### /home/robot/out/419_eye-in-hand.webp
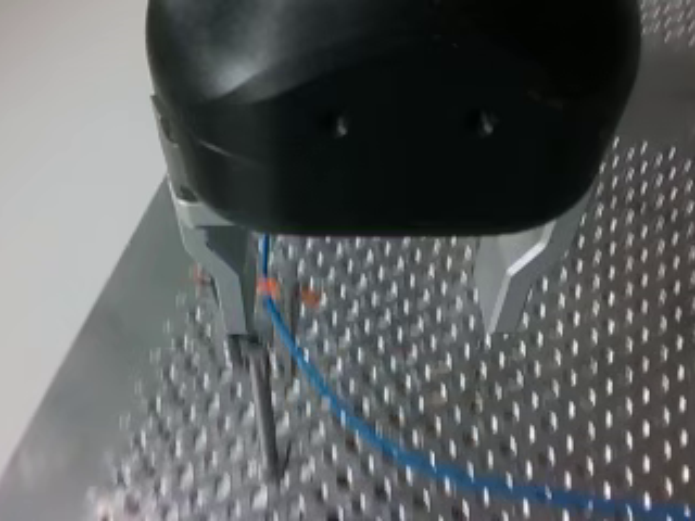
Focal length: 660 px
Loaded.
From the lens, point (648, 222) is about 45.2cm away.
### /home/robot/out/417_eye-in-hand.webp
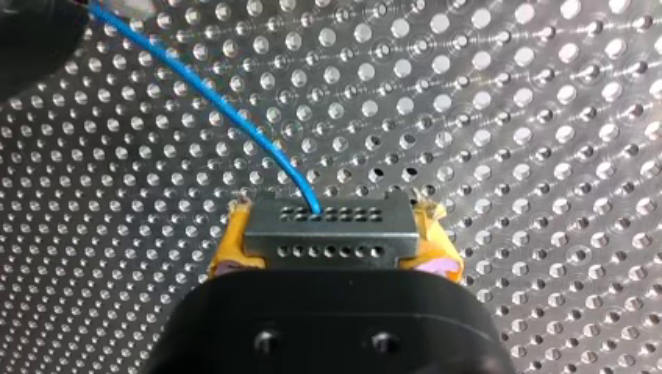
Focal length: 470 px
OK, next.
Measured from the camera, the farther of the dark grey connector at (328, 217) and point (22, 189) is point (22, 189).
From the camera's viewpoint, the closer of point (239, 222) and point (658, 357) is point (239, 222).
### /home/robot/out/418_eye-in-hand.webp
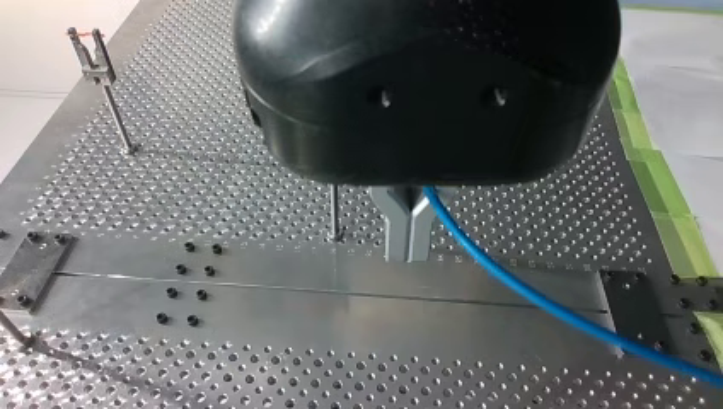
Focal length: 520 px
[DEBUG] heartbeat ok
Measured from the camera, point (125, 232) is 58.5cm away.
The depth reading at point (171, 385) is 46.7cm.
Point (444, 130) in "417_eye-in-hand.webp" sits 25.5cm from the camera.
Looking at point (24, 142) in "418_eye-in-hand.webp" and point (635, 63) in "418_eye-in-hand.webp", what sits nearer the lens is point (635, 63) in "418_eye-in-hand.webp".
